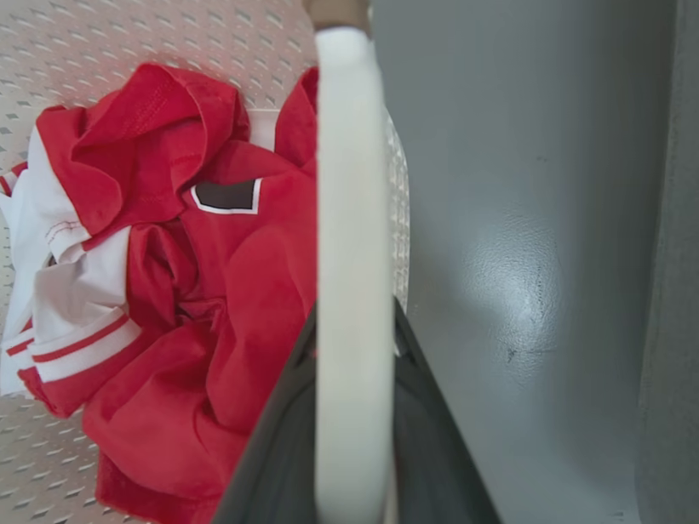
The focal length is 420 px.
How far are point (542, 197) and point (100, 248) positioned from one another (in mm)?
206

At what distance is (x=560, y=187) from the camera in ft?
0.593

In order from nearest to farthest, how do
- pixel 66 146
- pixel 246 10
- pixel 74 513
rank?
pixel 246 10, pixel 74 513, pixel 66 146

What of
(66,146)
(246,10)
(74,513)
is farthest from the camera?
(66,146)

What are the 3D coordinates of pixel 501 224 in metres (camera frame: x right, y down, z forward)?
(0.068, -0.016, 0.188)

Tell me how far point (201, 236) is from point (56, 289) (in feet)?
0.215

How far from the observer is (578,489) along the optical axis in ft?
0.603

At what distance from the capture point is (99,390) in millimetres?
171

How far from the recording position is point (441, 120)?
195 millimetres

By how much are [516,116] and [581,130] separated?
0.088 ft

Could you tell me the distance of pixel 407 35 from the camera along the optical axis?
19.9cm

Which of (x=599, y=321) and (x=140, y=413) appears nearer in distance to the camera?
(x=140, y=413)

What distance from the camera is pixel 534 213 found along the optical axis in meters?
0.184

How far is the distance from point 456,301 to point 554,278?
4.3 cm

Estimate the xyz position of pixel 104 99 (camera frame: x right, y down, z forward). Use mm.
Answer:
(-124, -82, 208)

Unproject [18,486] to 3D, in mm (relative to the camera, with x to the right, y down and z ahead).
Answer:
(-150, 102, 178)

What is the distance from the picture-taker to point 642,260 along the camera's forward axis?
6.82 inches

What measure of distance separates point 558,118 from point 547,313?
84 millimetres

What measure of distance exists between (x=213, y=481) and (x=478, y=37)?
216 mm

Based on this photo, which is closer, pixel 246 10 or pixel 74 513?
pixel 246 10

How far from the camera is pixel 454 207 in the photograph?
194 mm

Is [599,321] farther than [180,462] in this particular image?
Yes

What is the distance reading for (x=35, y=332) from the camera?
158 mm
